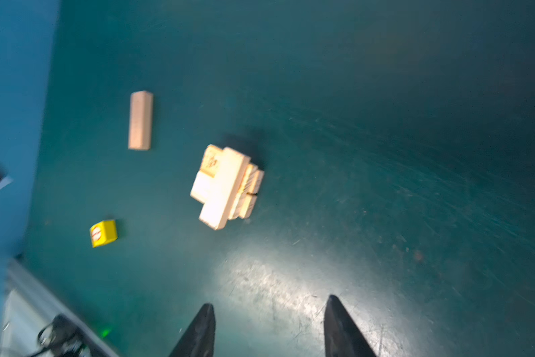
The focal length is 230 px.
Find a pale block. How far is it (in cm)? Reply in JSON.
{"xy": [142, 97], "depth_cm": 31.5}
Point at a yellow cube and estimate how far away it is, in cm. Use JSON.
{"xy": [104, 230], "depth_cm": 34.1}
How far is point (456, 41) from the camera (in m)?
0.18
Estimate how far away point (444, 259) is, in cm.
18.5
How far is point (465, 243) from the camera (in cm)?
18.0
